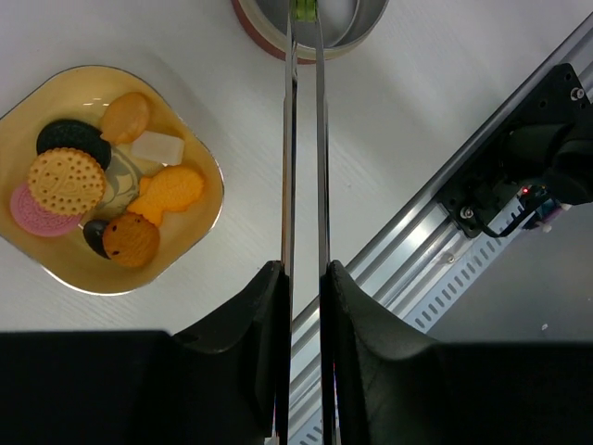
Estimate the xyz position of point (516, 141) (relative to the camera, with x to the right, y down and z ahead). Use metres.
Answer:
(0.210, -0.080, 0.349)

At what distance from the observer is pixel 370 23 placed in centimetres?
26.6

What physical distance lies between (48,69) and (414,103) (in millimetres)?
300

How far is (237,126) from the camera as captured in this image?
0.301m

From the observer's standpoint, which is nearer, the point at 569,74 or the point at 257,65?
the point at 257,65

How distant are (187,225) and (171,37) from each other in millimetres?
144

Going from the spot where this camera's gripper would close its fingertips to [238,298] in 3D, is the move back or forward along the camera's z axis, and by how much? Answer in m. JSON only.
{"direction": "back", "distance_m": 0.046}

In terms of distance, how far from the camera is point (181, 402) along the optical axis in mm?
46

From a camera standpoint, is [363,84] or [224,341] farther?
[363,84]

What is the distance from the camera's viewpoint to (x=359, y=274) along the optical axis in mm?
373

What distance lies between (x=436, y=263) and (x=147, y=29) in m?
0.348

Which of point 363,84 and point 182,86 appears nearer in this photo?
point 182,86

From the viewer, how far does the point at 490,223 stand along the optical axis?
0.398 m

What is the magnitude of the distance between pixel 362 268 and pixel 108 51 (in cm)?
28.8

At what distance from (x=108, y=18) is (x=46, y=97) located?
7.3 cm

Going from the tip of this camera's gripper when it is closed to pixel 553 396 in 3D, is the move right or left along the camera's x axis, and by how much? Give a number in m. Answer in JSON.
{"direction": "right", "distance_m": 0.020}

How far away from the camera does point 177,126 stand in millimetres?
265

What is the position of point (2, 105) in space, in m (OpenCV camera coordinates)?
(-0.210, -0.083, 0.252)

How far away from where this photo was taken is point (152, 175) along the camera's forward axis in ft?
0.947

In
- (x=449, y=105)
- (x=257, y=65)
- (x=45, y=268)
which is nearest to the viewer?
(x=45, y=268)

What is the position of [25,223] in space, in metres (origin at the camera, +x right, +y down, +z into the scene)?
(-0.196, 0.001, 0.254)

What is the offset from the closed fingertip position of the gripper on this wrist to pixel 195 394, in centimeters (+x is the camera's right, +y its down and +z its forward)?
(-1.6, 0.5, -9.9)

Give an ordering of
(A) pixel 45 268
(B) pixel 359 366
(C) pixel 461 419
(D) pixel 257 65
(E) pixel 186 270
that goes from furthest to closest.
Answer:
(E) pixel 186 270, (D) pixel 257 65, (A) pixel 45 268, (B) pixel 359 366, (C) pixel 461 419

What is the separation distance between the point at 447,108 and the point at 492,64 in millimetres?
64

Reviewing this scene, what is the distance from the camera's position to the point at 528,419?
0.095 feet

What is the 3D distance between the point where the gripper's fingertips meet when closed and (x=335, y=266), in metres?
0.017

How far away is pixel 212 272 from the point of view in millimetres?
326
